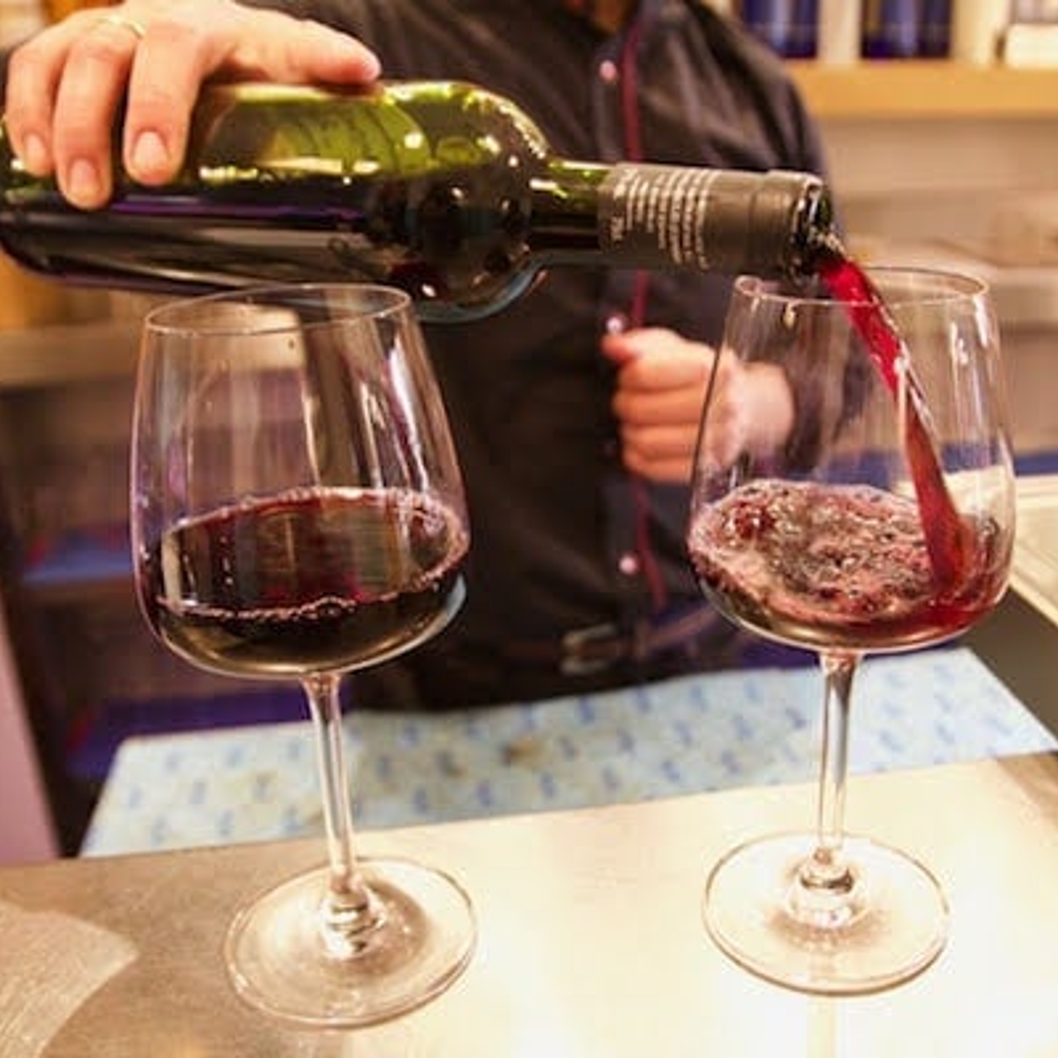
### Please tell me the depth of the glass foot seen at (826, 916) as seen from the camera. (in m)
0.597

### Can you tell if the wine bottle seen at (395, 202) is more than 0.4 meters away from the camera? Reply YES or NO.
YES

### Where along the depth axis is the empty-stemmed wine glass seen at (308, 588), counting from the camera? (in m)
0.563

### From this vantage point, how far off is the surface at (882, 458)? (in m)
0.577

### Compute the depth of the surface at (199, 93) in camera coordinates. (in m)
0.645

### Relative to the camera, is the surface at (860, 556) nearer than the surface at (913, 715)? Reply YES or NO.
YES

